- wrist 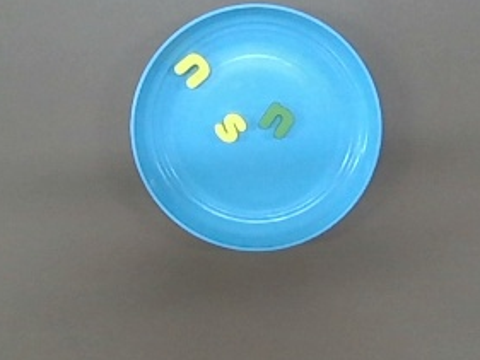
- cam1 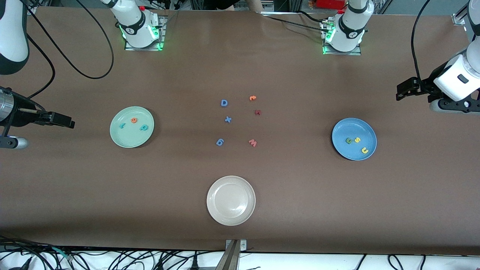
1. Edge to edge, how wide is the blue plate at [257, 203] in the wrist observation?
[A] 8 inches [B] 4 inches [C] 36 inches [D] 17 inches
[A] 8 inches
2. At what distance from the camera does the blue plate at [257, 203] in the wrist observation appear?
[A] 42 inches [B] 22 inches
[B] 22 inches
